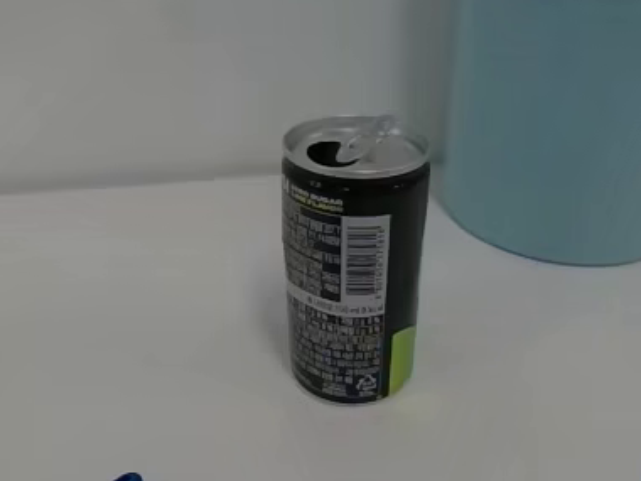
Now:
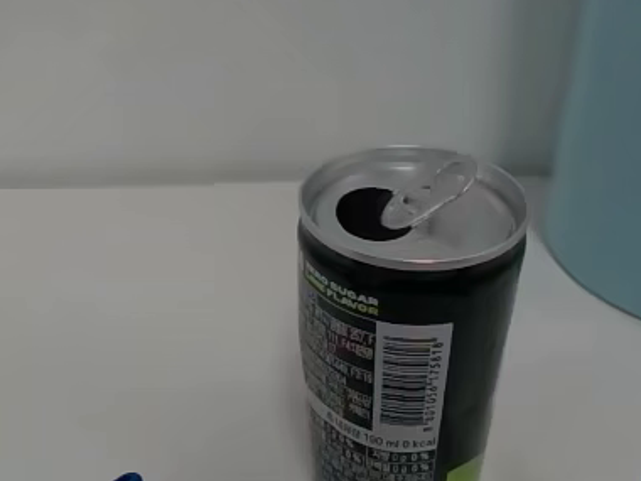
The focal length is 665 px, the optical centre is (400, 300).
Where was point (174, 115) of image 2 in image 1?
[132, 126]
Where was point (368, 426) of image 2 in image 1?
[338, 298]
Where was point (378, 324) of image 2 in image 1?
[343, 219]
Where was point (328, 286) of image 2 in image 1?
[308, 197]
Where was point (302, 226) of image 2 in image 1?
[287, 160]
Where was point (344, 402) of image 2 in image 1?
[321, 283]
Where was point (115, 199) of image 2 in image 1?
[85, 199]
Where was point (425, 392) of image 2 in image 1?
[375, 267]
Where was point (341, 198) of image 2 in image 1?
[309, 146]
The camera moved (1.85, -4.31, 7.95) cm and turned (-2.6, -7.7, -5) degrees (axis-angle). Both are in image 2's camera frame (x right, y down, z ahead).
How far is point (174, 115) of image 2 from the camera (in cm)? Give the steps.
Match in image 1: (132, 126)
Lens distortion: small
With the camera's turn undone = (132, 126) rotated by (2.6, 7.7, 5) degrees = (245, 83)
Disparity in x = 245 − 174 = 71 px
Pixels from centre = 245 − 400 = -155 px
Depth = (focal length × move right − pixels from centre × move ahead) / disparity = (665 × 1.85 − (-155) × 7.95) / 71 = (1230.25 − (-1232.25)) / 71 = 2462.5 / 71 = 34.7 cm
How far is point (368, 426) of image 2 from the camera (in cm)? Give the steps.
Match in image 1: (338, 298)
Lens distortion: small
With the camera's turn undone = (338, 298) rotated by (2.6, 7.7, 5) degrees = (429, 266)
Disparity in y = 266 − 426 = -160 px
Pixels from centre = 266 − 300 = -34 px
Depth = (focal length × move down − pixels from centre × move ahead) / disparity = (665 × (-4.31) − (-34) × 7.95) / (-160) = (-2866.15 − (-270.3)) / (-160) = -2595.85 / (-160) = 16.2 cm
